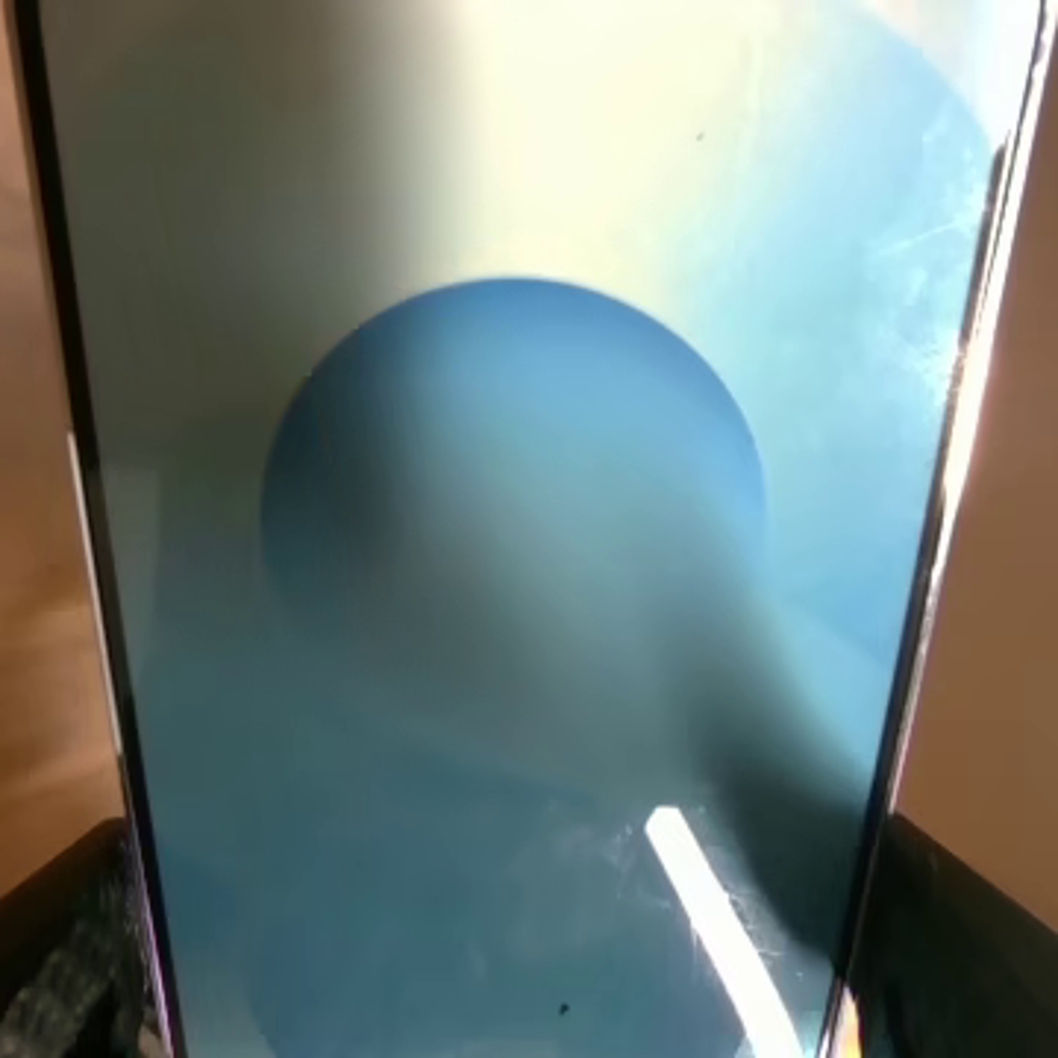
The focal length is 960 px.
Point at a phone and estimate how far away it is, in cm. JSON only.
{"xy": [530, 265], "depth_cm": 7.1}
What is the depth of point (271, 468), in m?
0.076
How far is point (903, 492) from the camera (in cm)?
7.7
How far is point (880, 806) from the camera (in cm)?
8.8
